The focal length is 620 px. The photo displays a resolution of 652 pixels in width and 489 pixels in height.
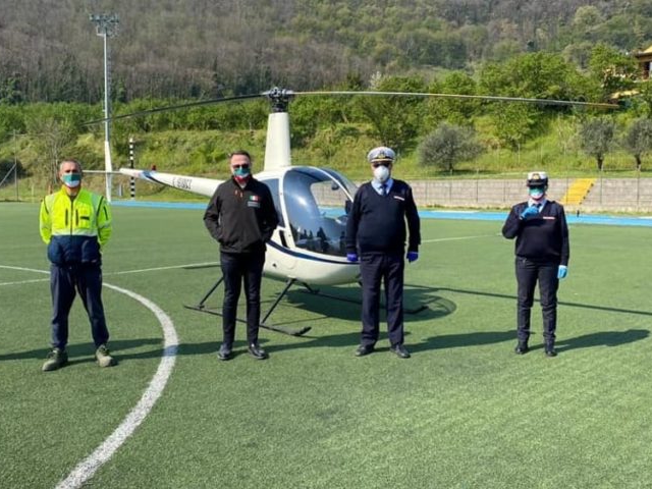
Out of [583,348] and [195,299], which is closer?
[583,348]

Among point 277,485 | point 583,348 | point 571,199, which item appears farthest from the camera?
point 571,199

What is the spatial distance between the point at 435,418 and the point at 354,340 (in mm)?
2396

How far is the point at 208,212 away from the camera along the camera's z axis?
630 cm

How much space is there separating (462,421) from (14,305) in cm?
685

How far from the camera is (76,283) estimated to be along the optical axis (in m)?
5.88

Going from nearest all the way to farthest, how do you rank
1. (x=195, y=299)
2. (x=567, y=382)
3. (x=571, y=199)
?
(x=567, y=382) < (x=195, y=299) < (x=571, y=199)

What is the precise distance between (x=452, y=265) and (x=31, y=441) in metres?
10.2

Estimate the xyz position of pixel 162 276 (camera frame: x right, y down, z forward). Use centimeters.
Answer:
(-307, 60, 1146)

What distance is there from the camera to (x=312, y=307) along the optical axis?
882 centimetres

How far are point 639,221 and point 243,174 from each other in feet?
81.1

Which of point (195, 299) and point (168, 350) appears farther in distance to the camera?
point (195, 299)

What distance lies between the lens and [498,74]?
64.7 meters

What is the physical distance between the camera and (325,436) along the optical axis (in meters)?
4.25

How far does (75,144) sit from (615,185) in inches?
2264

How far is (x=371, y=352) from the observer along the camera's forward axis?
639cm

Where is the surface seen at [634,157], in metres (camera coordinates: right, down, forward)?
(22.04, -6.24, 45.10)

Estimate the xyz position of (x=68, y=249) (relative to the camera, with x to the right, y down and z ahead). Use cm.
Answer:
(-240, 4, 567)

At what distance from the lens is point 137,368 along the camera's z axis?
5.78 meters

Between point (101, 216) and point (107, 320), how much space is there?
7.62ft

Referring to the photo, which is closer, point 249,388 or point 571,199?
point 249,388

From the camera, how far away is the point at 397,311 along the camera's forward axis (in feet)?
20.7

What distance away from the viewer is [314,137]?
228 feet
